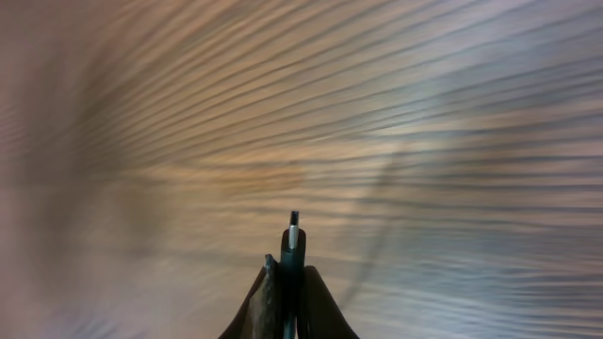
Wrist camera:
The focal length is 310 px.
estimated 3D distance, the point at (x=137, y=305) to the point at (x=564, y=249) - 34.1 centimetres
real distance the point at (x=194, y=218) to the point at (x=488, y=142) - 20.3 centimetres
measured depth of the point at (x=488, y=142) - 13.7 centimetres
